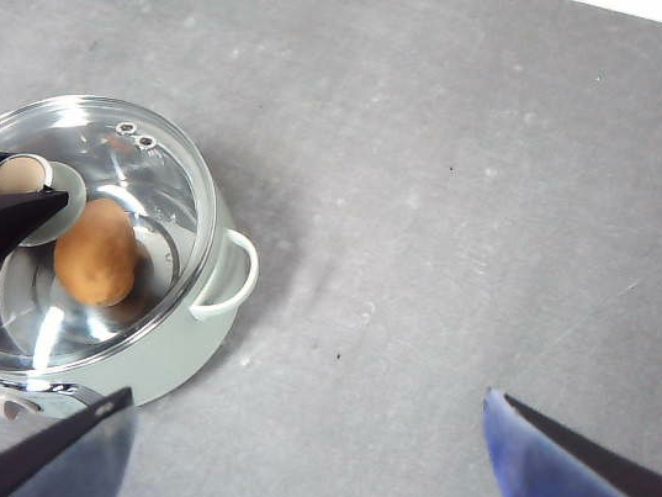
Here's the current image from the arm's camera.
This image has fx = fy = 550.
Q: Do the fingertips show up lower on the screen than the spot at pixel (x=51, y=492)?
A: no
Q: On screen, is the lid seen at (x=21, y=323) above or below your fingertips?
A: above
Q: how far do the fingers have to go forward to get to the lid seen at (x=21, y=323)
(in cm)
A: 32.9
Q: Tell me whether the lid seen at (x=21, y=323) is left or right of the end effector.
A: left
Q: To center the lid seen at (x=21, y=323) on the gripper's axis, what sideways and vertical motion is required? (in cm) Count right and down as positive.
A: [-25.2, 12.7]
